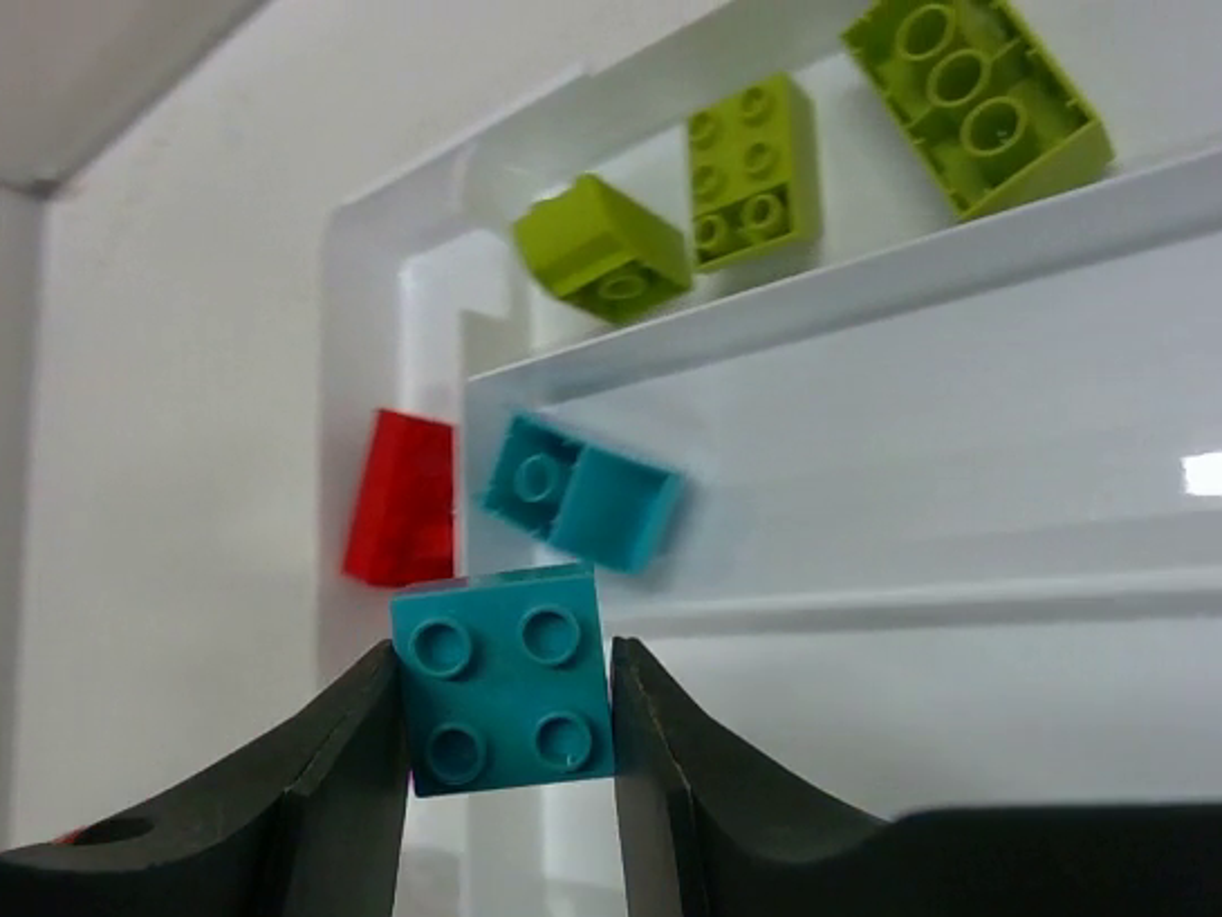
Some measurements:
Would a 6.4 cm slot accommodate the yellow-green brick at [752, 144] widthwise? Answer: yes
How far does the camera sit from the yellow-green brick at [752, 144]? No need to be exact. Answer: 23 cm
